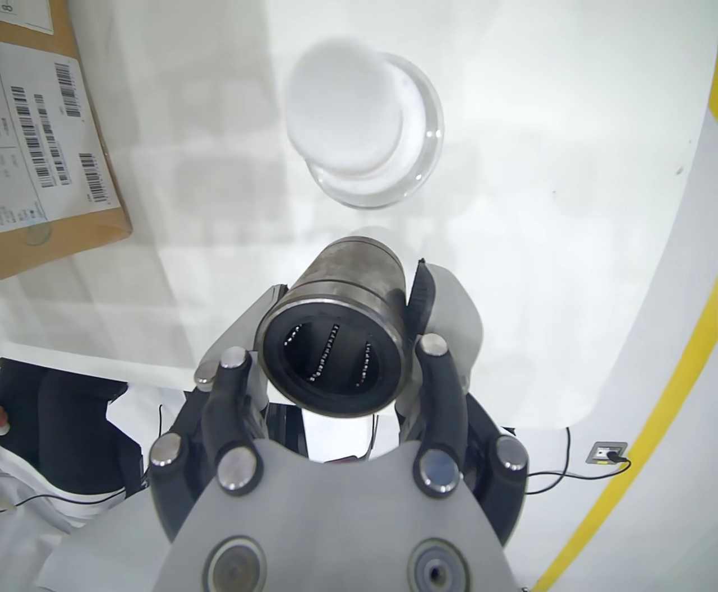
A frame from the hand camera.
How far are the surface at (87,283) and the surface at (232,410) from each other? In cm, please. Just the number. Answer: 28.2
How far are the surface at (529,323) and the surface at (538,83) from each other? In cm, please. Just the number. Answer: 14.5
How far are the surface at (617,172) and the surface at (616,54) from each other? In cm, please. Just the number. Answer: 5.9
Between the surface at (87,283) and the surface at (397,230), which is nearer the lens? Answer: surface at (397,230)
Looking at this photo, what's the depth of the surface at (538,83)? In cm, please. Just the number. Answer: 12.8
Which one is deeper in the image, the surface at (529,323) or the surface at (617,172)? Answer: surface at (529,323)
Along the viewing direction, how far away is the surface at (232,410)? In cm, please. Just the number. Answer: 7.4
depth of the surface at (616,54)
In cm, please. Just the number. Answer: 11.5
